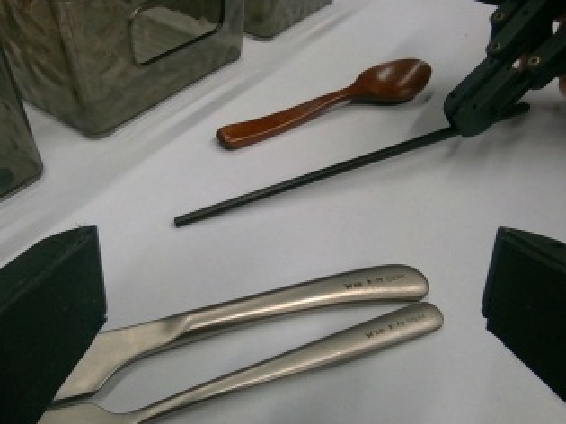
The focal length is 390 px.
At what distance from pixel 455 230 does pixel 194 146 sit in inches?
6.00

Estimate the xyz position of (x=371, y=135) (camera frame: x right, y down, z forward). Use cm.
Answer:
(5.8, -5.1, 26.2)

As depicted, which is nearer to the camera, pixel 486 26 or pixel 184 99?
pixel 184 99

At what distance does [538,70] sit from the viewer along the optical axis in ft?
0.705

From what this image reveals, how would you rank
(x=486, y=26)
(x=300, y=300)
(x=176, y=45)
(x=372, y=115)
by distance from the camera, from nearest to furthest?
(x=300, y=300) → (x=176, y=45) → (x=372, y=115) → (x=486, y=26)

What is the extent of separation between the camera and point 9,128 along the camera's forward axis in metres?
0.168

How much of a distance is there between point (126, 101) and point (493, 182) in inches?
8.92

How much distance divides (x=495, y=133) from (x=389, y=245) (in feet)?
0.489

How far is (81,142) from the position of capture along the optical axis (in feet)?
0.711

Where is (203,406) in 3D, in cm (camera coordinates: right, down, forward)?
(-2.7, 6.7, 13.3)

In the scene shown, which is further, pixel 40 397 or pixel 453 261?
pixel 453 261

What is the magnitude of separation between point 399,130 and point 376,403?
0.185m

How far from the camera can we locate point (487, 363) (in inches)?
6.38

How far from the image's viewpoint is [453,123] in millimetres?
239

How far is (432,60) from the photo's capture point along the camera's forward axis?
1.168ft

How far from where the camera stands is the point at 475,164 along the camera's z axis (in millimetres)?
256

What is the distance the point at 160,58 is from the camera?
233mm

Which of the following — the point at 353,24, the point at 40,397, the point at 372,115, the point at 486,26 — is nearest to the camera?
the point at 40,397

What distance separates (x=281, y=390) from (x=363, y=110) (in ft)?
0.673

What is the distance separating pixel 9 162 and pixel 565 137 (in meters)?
0.354

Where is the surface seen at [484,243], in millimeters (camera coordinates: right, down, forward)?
(105, 16, 209)

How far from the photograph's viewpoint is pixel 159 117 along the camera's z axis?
0.796 feet

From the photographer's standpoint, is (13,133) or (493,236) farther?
(493,236)
